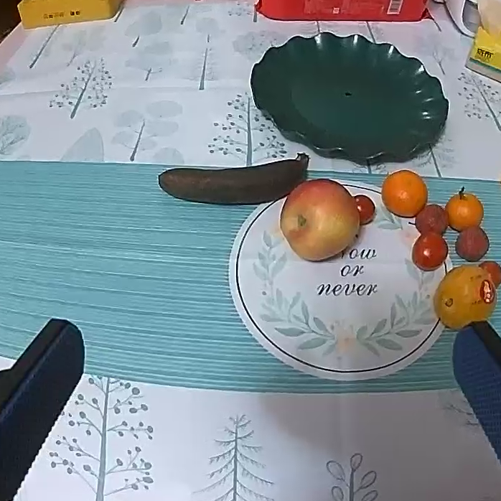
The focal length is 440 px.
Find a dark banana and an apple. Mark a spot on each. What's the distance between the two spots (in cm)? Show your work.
Dark banana: pixel (234, 184), depth: about 40.7 cm
Apple: pixel (320, 219), depth: about 35.2 cm
Offset across the image: about 7.9 cm
Depth offset = 40.7 - 35.2 = 5.5 cm
Straight-line distance = sqrt(offset across the image^2 + depth offset^2) = sqrt(7.9^2 + 5.5^2) = 9.6 cm
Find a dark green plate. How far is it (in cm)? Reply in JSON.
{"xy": [349, 105], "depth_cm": 51.6}
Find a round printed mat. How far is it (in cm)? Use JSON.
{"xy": [338, 338], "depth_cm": 34.2}
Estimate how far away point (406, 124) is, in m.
0.496
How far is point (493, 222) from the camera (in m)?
0.416
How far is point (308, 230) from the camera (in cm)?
35.5
